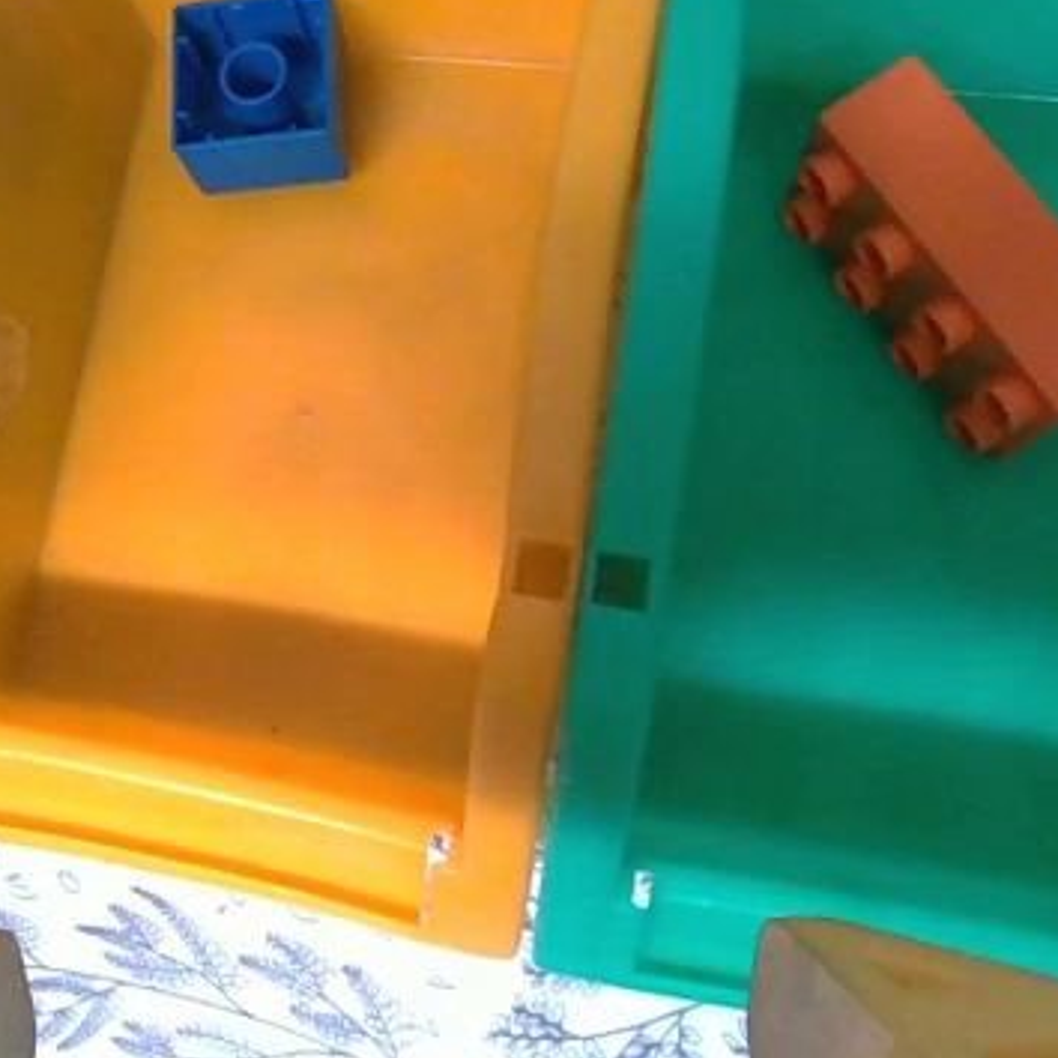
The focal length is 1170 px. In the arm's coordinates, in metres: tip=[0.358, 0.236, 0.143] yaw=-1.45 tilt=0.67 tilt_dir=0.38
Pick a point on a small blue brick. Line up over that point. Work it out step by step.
Small blue brick: pixel (258, 88)
Where the gripper would land: (493, 889)
Offset right in the image ~ -0.044 m
Offset up in the image ~ 0.149 m
Image right, in the arm's axes = (cos(yaw), sin(yaw)) = (cos(-1.45), sin(-1.45)) = (0.121, -0.993)
Image up, in the arm's axes = (-sin(yaw), cos(yaw)) = (0.993, 0.121)
Move = offset right * image right + offset up * image up = -0.044 * (0.121, -0.993) + 0.149 * (0.993, 0.121) = (0.143, 0.062) m
Target = tip + move = (0.358, 0.236) + (0.143, 0.062) = (0.501, 0.298) m
Length of the move = sqrt(0.143**2 + 0.062**2) = 0.156 m
Lined up before moving (within 0.02 m)? 0.156 >= 0.02, so no
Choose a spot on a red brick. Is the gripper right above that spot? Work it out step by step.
Red brick: pixel (972, 255)
Where the gripper would land: (493, 889)
Offset right in the image ~ 0.078 m
Offset up in the image ~ 0.095 m
Image right, in the arm's axes = (cos(yaw), sin(yaw)) = (cos(-1.45), sin(-1.45)) = (0.121, -0.993)
Image up, in the arm's axes = (-sin(yaw), cos(yaw)) = (0.993, 0.121)
Move = offset right * image right + offset up * image up = 0.078 * (0.121, -0.993) + 0.095 * (0.993, 0.121) = (0.104, -0.066) m
Target = tip + move = (0.358, 0.236) + (0.104, -0.066) = (0.462, 0.170) m
Length of the move = sqrt(0.104**2 + (-0.066)**2) = 0.123 m
Lined up (within 0.02 m)? 0.123 >= 0.02, so no
